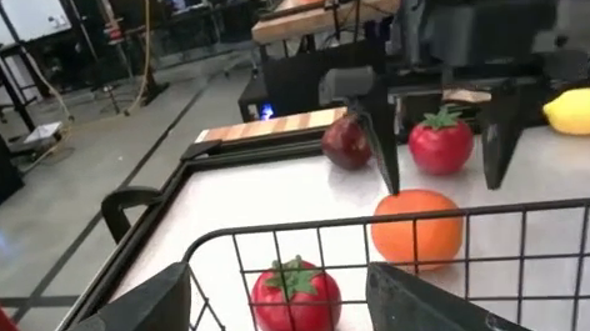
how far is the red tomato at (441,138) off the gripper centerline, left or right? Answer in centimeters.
Right 21.2 cm

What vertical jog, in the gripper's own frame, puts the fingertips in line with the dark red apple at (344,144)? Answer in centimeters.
Down 3.9 cm

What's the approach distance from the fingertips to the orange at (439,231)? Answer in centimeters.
Roughly 20.9 cm

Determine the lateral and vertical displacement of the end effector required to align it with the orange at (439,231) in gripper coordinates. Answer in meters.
Right 0.151 m and down 0.072 m

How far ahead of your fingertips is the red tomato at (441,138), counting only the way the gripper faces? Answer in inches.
Roughly 14.0 in

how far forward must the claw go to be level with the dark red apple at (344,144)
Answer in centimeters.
Roughly 41.9 cm

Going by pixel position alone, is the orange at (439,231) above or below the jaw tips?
Above

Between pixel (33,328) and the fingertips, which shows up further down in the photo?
Pixel (33,328)

